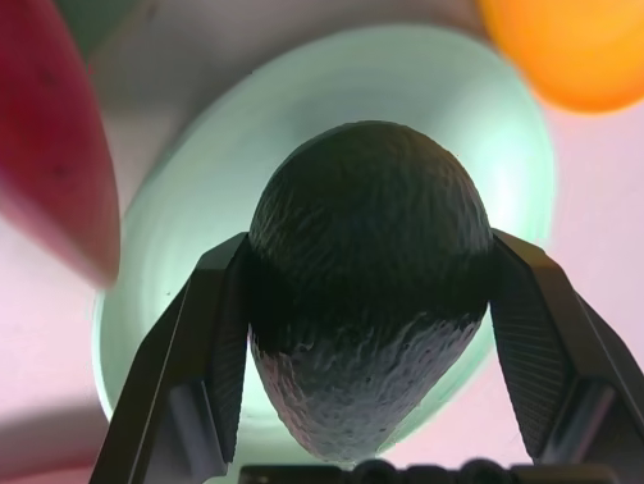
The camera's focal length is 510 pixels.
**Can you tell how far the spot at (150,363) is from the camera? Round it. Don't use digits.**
Eight centimetres.

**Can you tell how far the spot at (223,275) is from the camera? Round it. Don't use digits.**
Ten centimetres.

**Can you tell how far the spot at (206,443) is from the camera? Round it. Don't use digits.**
Nine centimetres.

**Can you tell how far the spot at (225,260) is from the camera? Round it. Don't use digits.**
Eleven centimetres.

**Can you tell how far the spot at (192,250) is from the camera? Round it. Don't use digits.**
Seventeen centimetres.

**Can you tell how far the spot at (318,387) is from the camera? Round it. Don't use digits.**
Ten centimetres.

